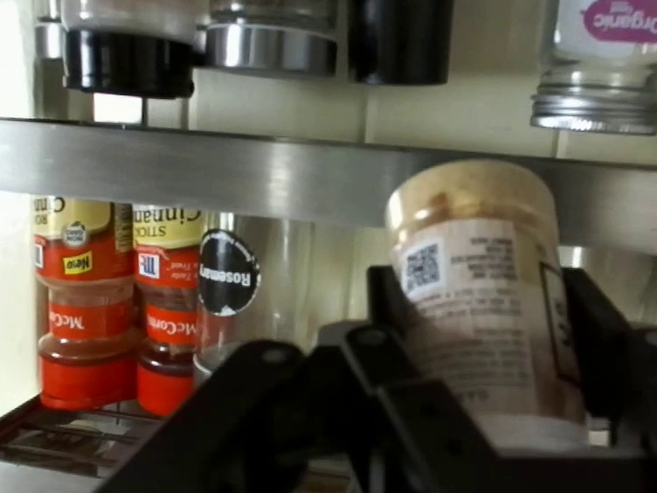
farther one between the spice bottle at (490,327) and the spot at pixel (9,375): The spot at pixel (9,375).
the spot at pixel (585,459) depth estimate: 93mm.
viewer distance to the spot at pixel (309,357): 127mm.
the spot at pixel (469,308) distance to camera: 141mm.
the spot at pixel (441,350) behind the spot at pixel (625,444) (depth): 30mm.
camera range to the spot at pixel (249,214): 210mm.
